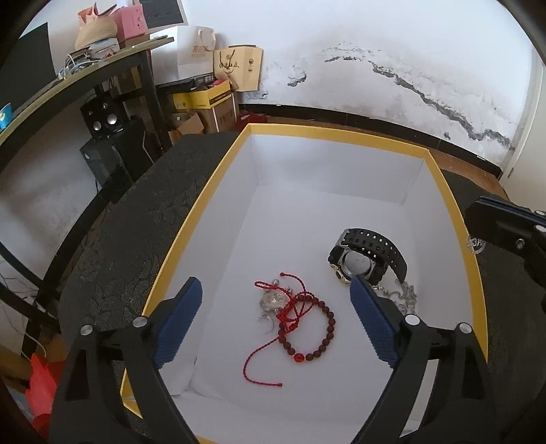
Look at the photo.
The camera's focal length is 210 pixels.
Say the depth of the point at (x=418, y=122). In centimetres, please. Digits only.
114.4
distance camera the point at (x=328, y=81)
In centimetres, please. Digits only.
117.9
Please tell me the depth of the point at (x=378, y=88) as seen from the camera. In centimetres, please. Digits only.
109.2
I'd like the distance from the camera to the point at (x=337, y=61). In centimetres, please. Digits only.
104.3
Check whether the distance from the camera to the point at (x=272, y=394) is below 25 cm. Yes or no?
yes
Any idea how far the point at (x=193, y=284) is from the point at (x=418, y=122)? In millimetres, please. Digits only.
1710
